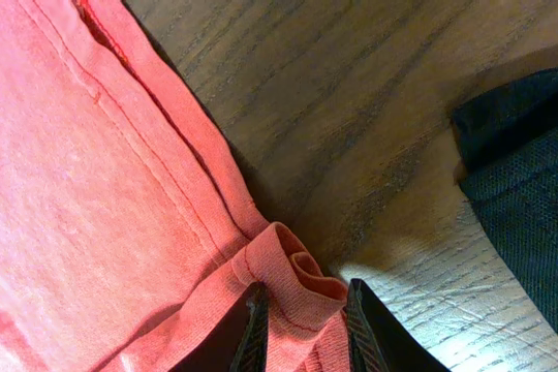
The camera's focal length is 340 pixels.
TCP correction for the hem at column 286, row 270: left 0.005 metres / up 0.006 metres
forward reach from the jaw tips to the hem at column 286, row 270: 0.009 metres
